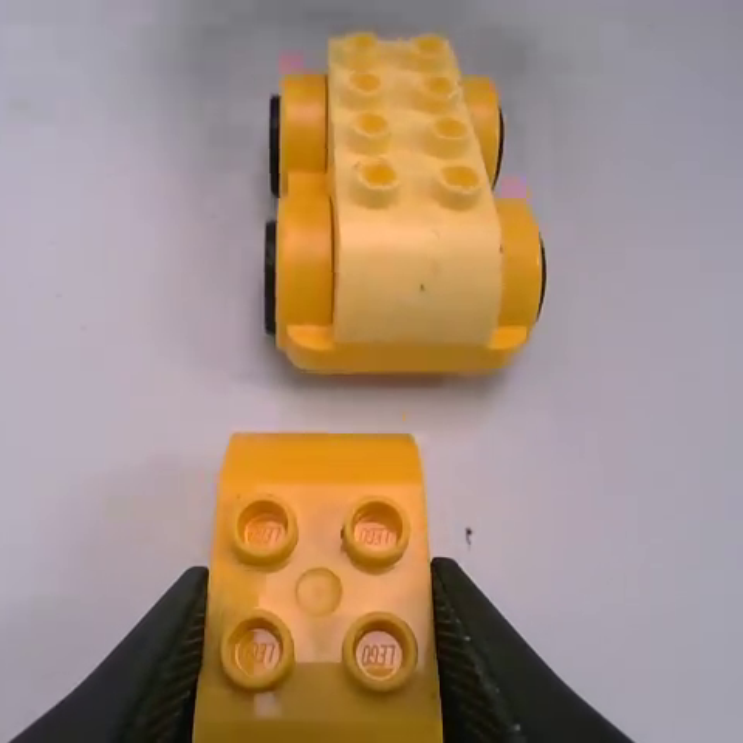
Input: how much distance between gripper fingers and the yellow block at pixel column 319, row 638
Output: 1.3 centimeters in a straight line.
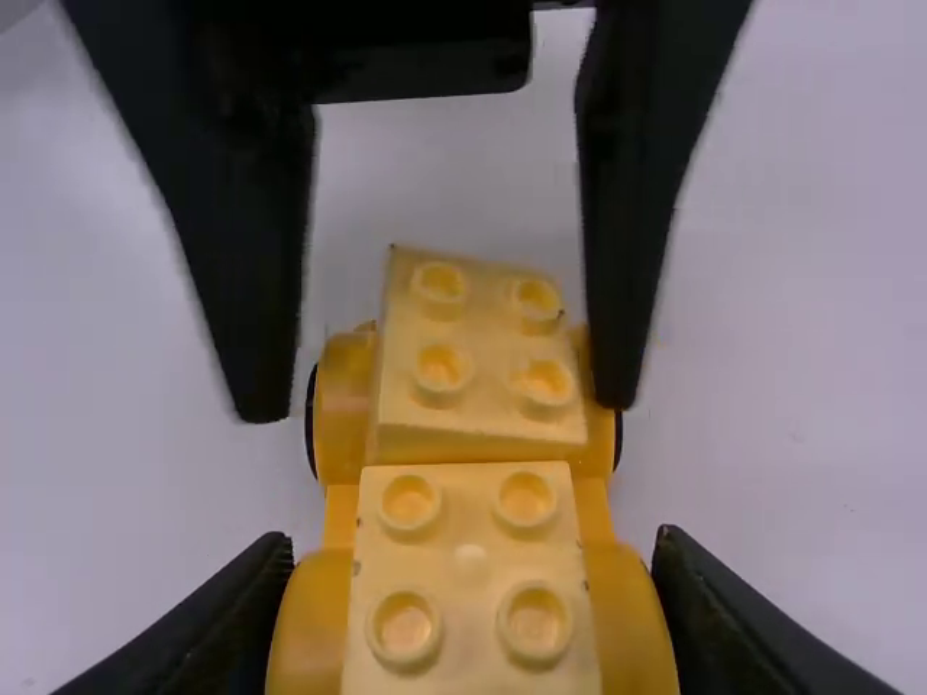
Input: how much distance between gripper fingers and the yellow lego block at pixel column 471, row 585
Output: 2.3 centimeters in a straight line.
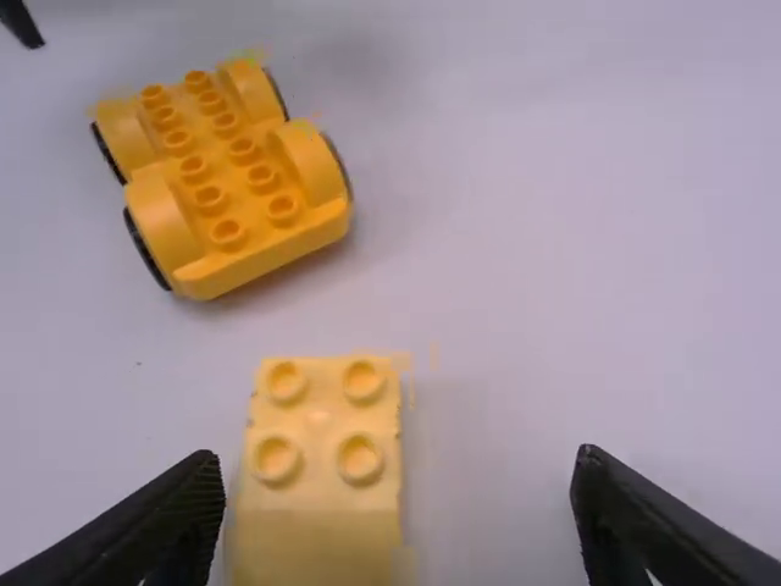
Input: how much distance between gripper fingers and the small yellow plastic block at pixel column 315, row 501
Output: 1.6 centimeters in a straight line.
